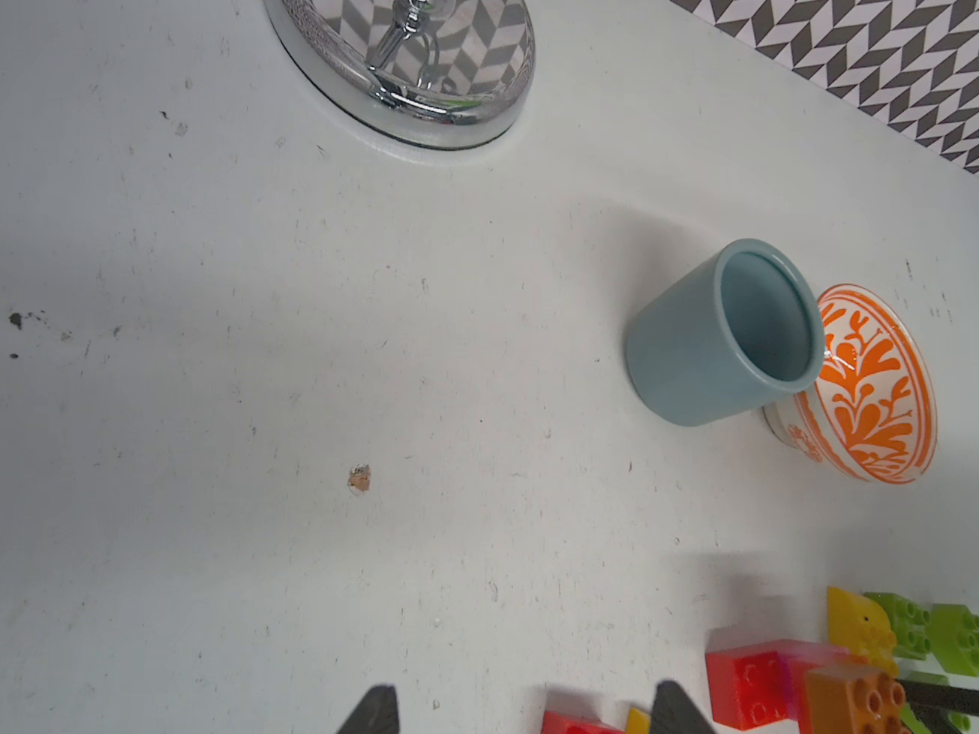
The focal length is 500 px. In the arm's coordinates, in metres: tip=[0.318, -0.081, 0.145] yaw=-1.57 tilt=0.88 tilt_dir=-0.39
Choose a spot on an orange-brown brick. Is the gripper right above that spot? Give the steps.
Orange-brown brick: pixel (854, 696)
Going straight down, the gripper lands at: (368, 640)
Gap right in the picture ≈ 0.187 m
Gap up in the picture ≈ -0.020 m
Picture right, in the arm's axes = (cos(yaw), sin(yaw)) = (cos(-1.57), sin(-1.57)) = (0.001, -1.000)
Picture up, in the arm's axes = (-sin(yaw), cos(yaw)) = (1.000, 0.001)
Move = gap right × picture right + gap up × picture up = 0.187 × (0.001, -1.000) + (-0.020) × (1.000, 0.001) = (-0.020, -0.187) m
Goal = tip + move = (0.318, -0.081) + (-0.020, -0.187) = (0.298, -0.268) m
Distance to move = √((-0.020)² + (-0.187)²) = 0.188 m
Lined up (within 0.02 m)? 0.188 ≥ 0.02, so no
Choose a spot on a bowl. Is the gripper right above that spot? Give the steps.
Bowl: pixel (858, 421)
Going straight down, the gripper lands at: (368, 640)
Gap right in the picture ≈ 0.312 m
Gap up in the picture ≈ 0.122 m
Picture right, in the arm's axes = (cos(yaw), sin(yaw)) = (cos(-1.57), sin(-1.57)) = (0.001, -1.000)
Picture up, in the arm's axes = (-sin(yaw), cos(yaw)) = (1.000, 0.001)
Move = gap right × picture right + gap up × picture up = 0.312 × (0.001, -1.000) + 0.122 × (1.000, 0.001) = (0.122, -0.312) m
Goal = tip + move = (0.318, -0.081) + (0.122, -0.312) = (0.440, -0.393) m
Distance to move = √(0.122² + (-0.312)²) = 0.335 m
Lined up (within 0.02 m)? 0.335 ≥ 0.02, so no
